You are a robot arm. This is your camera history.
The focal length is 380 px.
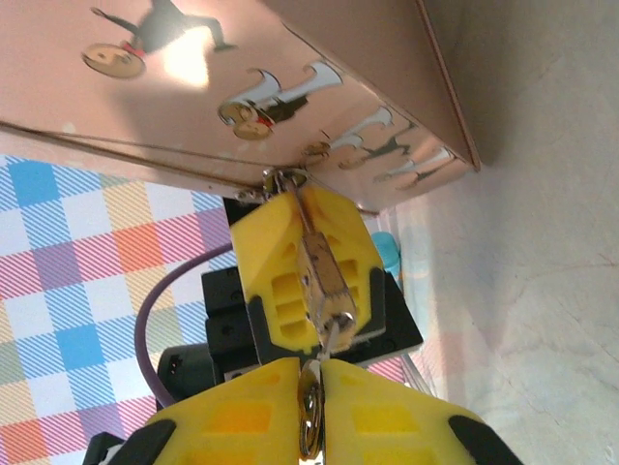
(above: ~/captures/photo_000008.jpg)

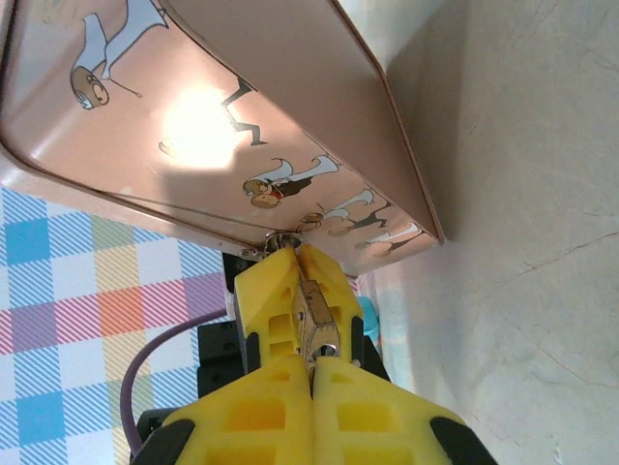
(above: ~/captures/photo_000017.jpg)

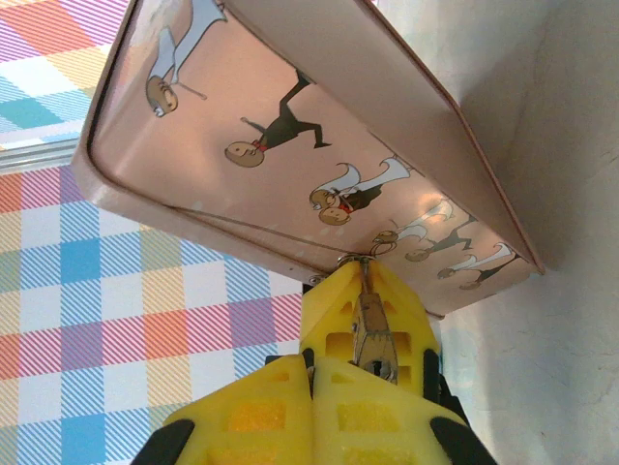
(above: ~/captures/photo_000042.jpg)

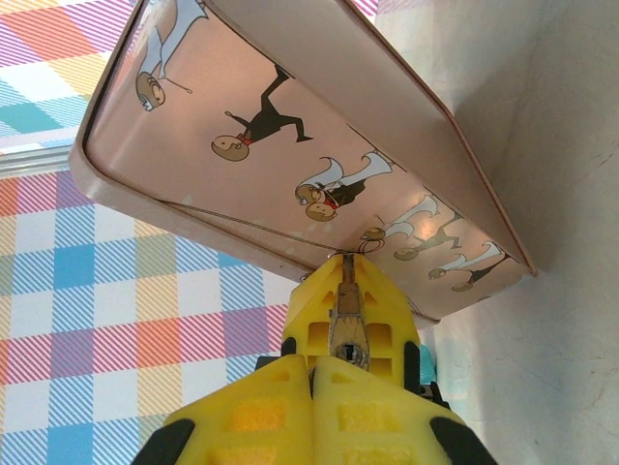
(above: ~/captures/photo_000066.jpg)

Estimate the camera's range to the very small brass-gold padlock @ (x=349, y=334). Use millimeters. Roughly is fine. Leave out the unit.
141
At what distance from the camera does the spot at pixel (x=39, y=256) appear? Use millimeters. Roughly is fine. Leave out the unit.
797
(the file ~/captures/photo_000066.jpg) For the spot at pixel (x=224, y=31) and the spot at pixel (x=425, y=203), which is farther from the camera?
spot at pixel (x=425, y=203)
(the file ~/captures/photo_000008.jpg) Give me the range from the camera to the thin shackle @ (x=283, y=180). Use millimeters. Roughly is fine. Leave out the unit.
149
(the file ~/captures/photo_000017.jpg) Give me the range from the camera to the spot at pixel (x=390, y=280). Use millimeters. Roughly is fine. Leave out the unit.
447
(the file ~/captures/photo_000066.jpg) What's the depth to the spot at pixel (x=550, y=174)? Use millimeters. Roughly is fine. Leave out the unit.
210
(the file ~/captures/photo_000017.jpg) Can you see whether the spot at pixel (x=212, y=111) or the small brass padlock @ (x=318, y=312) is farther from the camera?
small brass padlock @ (x=318, y=312)
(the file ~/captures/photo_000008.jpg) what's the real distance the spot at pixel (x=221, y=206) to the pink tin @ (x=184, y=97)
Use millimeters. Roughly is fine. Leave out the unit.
665
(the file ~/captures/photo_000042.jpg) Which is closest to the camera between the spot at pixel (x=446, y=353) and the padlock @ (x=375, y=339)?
padlock @ (x=375, y=339)
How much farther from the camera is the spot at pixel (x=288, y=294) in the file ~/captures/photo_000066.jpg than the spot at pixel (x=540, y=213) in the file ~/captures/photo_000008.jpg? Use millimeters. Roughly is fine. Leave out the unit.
567
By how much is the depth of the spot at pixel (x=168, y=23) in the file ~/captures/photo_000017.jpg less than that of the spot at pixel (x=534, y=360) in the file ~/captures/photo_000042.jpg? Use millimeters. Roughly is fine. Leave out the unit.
175
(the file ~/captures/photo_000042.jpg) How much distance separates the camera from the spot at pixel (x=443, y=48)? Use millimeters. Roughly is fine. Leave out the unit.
339
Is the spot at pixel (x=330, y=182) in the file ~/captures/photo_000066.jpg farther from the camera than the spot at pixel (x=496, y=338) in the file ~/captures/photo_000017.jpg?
no
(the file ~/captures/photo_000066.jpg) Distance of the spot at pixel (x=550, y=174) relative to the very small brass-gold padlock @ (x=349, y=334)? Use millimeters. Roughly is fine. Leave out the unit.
155
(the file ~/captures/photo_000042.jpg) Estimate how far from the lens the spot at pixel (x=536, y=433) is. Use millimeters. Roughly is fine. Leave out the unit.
277
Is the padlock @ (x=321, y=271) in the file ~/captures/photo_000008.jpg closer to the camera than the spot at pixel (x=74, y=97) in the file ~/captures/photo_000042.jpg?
yes
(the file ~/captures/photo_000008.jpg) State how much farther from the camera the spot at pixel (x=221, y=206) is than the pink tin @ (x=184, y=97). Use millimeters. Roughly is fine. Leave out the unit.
651
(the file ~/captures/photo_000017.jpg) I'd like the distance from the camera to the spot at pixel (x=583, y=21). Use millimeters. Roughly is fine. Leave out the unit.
126
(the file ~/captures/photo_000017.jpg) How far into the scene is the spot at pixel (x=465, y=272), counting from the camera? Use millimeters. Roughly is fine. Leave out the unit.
247
